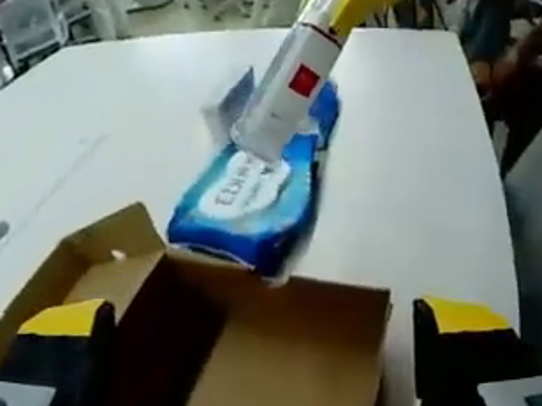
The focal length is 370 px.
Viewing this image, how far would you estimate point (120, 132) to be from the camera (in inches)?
21.77

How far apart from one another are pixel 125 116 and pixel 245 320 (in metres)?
0.45

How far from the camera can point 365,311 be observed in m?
0.22

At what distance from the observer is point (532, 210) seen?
30.5 cm

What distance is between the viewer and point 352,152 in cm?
44.0

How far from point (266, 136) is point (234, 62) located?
1.756 ft

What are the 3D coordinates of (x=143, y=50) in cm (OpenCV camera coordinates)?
(-32.2, -37.4, 83.5)

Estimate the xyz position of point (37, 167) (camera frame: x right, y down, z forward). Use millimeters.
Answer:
(-376, -43, 515)

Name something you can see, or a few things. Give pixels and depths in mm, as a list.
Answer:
- white table (43, 162): 524 mm
- blue wipes pack (250, 194): 361 mm

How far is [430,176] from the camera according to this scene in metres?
0.39

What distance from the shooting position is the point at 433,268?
0.31 metres

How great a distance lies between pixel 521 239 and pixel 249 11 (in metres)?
3.70

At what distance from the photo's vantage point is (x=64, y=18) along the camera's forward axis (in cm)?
272.1

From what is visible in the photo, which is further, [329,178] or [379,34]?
[379,34]

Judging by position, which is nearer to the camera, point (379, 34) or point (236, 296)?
point (236, 296)

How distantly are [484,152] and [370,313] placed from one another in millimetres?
296

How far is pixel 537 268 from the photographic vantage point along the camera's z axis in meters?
0.28

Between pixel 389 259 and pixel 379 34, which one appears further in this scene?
pixel 379 34
